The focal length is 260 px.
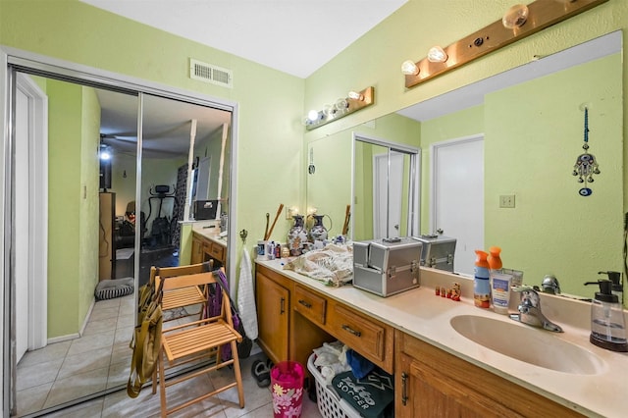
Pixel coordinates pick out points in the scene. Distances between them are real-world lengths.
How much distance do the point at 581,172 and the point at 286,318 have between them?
172 cm

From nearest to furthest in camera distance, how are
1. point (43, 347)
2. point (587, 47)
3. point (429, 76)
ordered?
point (587, 47) < point (429, 76) < point (43, 347)

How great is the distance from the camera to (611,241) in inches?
37.4

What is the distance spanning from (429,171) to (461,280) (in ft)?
2.12

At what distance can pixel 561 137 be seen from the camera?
3.44 ft

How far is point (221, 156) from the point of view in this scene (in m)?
2.19

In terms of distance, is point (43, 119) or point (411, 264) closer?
point (411, 264)

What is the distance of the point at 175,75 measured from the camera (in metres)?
1.94

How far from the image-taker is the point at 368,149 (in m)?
1.99

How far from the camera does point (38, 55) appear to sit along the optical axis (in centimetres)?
151

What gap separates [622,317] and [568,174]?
0.53 meters

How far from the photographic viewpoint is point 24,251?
1.70 meters

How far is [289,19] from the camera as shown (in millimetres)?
1763

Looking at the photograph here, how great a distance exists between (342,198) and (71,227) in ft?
6.88

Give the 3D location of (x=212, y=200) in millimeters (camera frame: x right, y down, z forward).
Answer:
(-863, -71, 2203)

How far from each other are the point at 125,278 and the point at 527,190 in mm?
2833

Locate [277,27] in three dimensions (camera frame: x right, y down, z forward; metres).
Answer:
(-0.26, -1.29, 1.85)

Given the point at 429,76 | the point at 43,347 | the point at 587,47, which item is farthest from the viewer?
the point at 43,347

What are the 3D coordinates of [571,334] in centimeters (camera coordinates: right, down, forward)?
(95, 46, 96)

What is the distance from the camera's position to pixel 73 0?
62.8 inches

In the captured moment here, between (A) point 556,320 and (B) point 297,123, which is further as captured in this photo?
(B) point 297,123

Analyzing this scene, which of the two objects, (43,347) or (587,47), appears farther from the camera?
(43,347)

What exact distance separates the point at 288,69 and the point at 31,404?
3.01 meters
